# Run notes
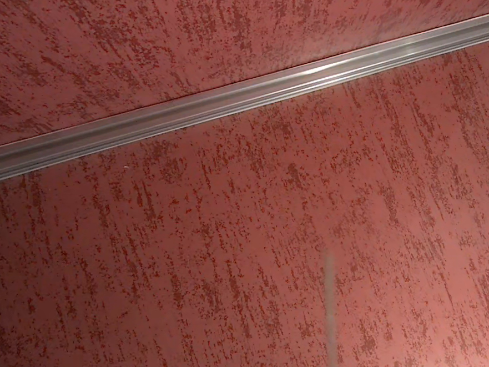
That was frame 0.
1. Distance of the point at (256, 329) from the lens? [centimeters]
57.3 cm
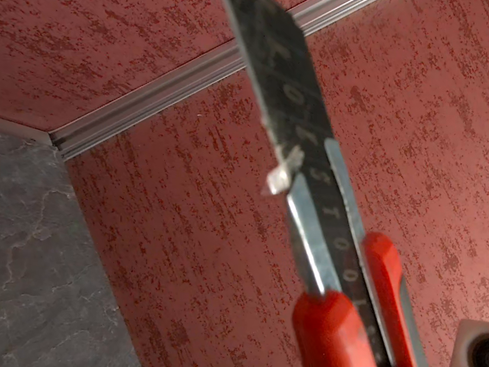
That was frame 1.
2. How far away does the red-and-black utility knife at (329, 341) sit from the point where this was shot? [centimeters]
6.2 cm
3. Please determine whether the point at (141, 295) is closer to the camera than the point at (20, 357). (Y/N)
N
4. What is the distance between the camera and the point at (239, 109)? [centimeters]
63.2 cm
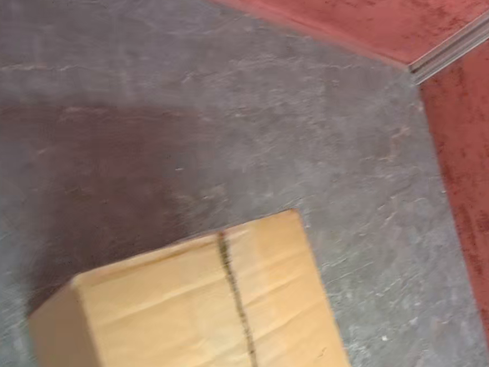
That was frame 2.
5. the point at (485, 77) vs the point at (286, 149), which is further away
the point at (485, 77)
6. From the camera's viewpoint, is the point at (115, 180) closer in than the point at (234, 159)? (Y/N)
Y
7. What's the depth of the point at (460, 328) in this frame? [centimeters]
56.0 cm
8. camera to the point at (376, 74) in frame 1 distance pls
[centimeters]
57.1 cm
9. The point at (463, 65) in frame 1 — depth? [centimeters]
53.3 cm
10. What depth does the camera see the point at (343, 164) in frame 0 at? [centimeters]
61.5 cm
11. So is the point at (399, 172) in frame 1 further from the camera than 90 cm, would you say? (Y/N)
N
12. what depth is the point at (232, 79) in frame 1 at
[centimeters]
63.9 cm
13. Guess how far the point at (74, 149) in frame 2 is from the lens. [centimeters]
36.7 cm
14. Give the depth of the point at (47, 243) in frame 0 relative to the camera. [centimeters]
62.5 cm
